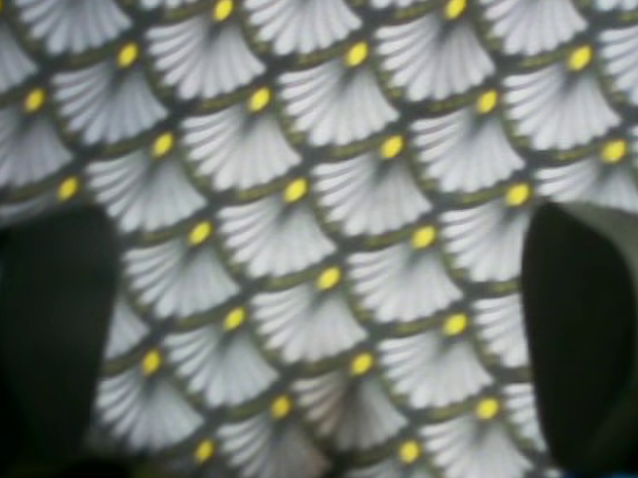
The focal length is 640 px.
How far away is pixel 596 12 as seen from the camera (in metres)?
0.174

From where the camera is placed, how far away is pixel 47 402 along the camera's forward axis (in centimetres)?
8.1

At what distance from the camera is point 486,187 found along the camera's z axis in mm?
176

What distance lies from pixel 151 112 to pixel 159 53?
0.053 feet

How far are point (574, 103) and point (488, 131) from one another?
0.081ft

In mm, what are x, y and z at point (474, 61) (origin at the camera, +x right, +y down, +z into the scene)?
(42, -48, 175)

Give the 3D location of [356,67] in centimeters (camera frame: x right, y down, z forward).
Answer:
(1.0, -4.6, 17.6)

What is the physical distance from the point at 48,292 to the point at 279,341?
0.339 ft

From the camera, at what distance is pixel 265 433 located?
0.179 metres

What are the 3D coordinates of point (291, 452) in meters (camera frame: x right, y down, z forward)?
(-0.008, 0.062, 0.180)

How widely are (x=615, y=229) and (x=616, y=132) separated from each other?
115 millimetres

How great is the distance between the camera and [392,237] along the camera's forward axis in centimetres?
17.7

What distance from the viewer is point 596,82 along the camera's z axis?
0.175 meters

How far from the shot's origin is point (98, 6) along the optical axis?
0.177 meters

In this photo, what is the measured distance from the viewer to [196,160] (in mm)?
177

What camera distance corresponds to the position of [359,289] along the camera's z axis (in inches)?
7.01

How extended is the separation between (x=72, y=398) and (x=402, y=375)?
0.110 metres

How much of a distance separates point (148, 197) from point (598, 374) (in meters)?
0.134
